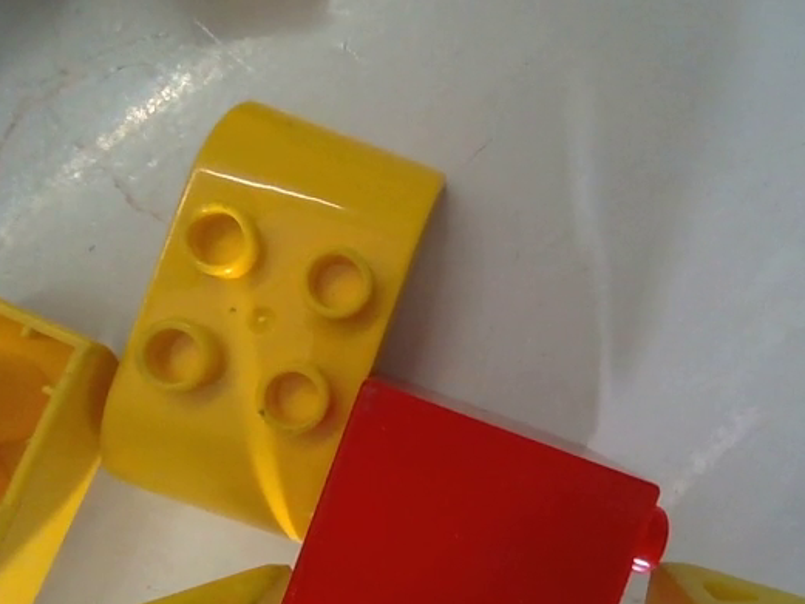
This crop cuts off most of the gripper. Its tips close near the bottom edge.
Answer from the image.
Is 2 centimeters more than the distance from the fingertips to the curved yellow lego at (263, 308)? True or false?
false

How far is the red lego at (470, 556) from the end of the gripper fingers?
about 2.7 centimeters

